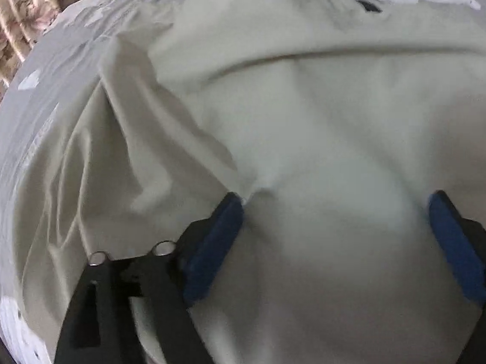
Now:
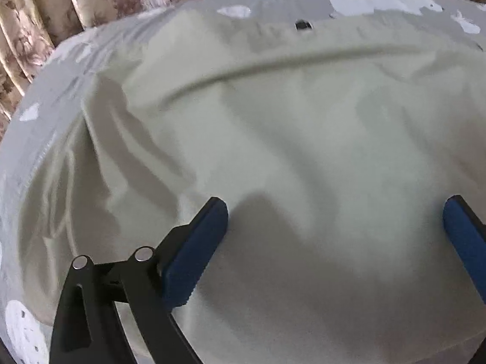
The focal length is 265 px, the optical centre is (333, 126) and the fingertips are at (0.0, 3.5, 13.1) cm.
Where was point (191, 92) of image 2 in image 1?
[244, 68]
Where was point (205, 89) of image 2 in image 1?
[263, 67]
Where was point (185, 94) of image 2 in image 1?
[236, 70]
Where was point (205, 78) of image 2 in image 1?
[265, 54]
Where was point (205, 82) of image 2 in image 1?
[265, 59]
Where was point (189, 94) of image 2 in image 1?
[241, 70]
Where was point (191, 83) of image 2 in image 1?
[246, 57]
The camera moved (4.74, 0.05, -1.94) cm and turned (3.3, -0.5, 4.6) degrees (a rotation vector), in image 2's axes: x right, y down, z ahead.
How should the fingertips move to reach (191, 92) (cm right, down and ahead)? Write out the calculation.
Same point in image 1: (244, 68)
Lens distortion: too large to triangulate
Depth ≈ 15.1 cm
Right of the camera ≈ -9.1 cm
Down from the camera ≈ -2.2 cm
Offset = (right, down, depth) - fingertips = (-9.1, -2.2, 15.1) - (0.0, 3.5, 13.1) = (-9.1, -5.7, 2.0) cm
Between the fingers? no
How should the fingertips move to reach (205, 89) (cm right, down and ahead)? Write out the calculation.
Same point in image 1: (263, 67)
Lens distortion: too large to triangulate
Depth ≈ 15.2 cm
Right of the camera ≈ -8.0 cm
Down from the camera ≈ -2.3 cm
Offset = (right, down, depth) - fingertips = (-8.0, -2.3, 15.2) - (0.0, 3.5, 13.1) = (-8.0, -5.8, 2.1) cm
Between the fingers? no
